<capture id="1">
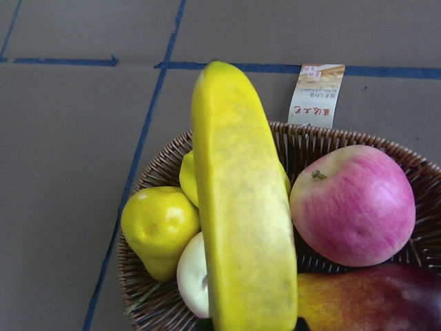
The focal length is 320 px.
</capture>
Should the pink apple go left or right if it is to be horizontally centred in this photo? left
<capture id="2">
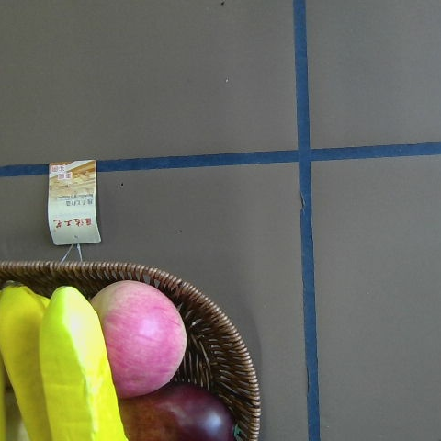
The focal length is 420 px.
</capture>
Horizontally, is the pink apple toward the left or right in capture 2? left
